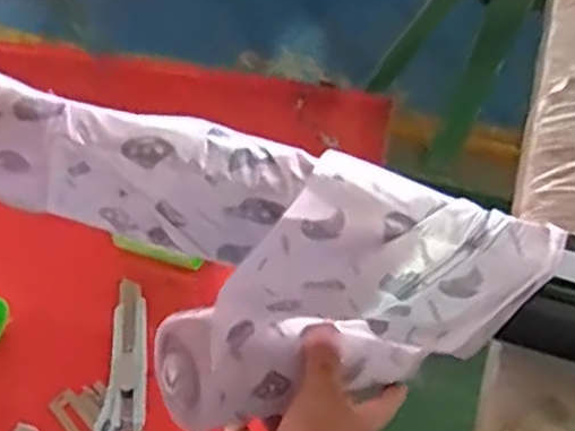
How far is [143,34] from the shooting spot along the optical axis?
82.28 inches

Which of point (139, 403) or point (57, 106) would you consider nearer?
point (57, 106)

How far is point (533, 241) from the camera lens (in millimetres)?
421

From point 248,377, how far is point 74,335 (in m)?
0.299

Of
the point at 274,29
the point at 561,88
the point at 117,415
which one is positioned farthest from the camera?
the point at 274,29

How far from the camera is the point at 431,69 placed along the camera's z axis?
4.980 feet

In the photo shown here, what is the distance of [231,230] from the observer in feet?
1.474

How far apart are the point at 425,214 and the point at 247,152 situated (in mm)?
104

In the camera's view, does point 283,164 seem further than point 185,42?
No

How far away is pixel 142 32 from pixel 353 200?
179.9 cm

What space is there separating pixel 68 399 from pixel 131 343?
79mm

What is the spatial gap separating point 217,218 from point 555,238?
7.30 inches

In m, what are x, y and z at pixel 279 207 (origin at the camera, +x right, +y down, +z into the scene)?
(-0.005, -0.004, 0.423)

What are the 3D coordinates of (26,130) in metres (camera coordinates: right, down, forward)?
(-0.154, -0.050, 0.439)

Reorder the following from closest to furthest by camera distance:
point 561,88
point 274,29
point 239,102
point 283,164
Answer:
point 283,164
point 561,88
point 239,102
point 274,29

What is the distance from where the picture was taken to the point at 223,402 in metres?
0.492

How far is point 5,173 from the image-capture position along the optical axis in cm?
45.7

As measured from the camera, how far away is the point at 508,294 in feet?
1.402

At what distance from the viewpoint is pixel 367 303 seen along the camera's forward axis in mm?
469

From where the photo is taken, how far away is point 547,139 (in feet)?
1.849

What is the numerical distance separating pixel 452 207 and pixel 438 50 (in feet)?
3.694

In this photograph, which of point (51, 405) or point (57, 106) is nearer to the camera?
point (57, 106)

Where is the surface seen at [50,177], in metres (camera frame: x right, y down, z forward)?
(-0.145, -0.024, 0.456)
